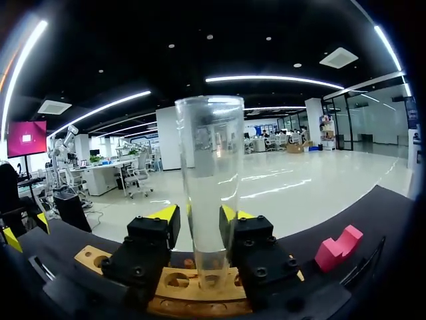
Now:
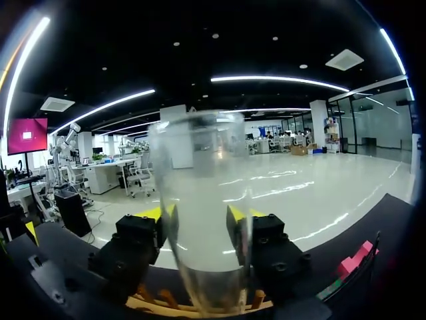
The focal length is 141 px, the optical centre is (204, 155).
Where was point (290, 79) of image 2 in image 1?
[285, 77]
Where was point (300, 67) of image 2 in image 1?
[294, 65]
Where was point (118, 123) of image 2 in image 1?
[114, 125]
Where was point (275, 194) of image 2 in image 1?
[272, 192]
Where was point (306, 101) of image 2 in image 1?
[301, 99]
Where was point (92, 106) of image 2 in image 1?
[88, 108]
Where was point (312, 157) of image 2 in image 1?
[308, 155]
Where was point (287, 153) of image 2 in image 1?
[283, 151]
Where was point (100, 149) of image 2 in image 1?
[97, 151]
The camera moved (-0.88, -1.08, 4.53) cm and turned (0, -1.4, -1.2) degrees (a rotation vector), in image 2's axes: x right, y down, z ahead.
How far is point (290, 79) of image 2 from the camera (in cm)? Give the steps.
In image 1: (285, 77)
Lens distortion: too large to triangulate
Depth by eye ≈ 301.8 cm
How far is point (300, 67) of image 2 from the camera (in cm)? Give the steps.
In image 1: (294, 65)
Lens distortion: too large to triangulate
Depth by eye ≈ 246.1 cm
